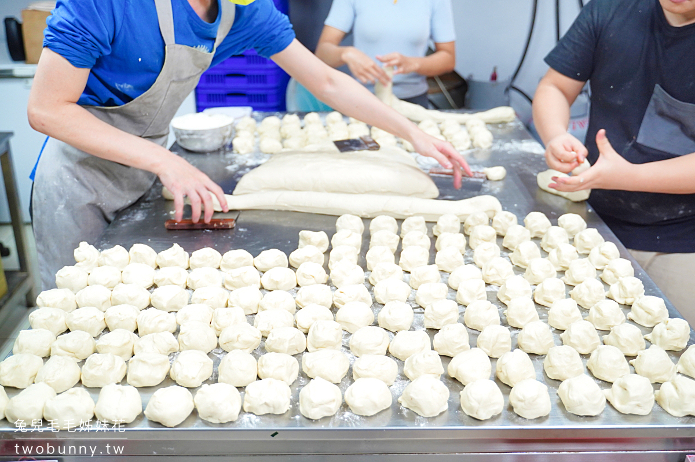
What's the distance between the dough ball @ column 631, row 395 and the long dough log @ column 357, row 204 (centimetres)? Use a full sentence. The straight-line distance between the dough ball @ column 631, row 395 and the long dough log @ column 357, row 204 is 76.7 cm.
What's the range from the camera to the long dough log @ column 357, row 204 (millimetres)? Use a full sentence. The long dough log @ column 357, row 204 sits 1821 mm from the camera.
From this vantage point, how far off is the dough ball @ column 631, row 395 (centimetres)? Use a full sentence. The distance between the lens and the dough ball @ column 631, row 395 is 126.1 cm.
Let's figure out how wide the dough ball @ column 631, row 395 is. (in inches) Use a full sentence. The span of the dough ball @ column 631, row 395 from edge to edge is 3.1 in.
